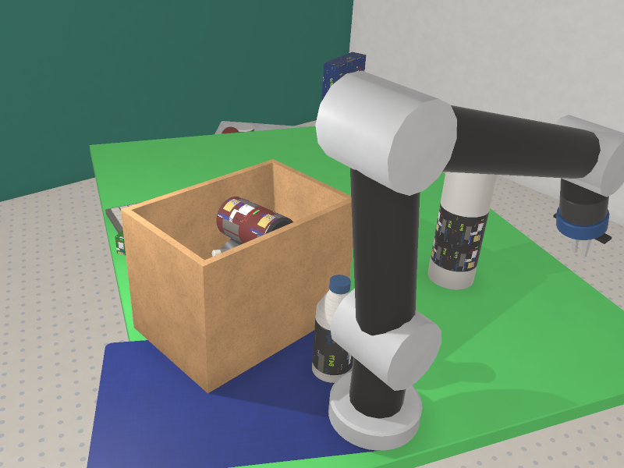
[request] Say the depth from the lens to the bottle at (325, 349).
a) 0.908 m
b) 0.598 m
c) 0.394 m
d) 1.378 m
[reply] a)
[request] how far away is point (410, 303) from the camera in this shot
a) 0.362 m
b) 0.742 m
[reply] b)
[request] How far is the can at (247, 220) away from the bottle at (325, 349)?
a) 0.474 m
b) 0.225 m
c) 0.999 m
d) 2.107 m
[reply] b)
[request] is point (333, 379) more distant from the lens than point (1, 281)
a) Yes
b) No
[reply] b)
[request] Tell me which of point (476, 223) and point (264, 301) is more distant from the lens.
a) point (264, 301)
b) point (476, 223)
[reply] b)
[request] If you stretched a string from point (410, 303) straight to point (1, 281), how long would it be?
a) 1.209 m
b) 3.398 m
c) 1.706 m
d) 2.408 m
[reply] d)
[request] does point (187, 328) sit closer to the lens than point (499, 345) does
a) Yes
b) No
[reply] a)
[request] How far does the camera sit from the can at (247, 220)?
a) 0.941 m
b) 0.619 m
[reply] a)
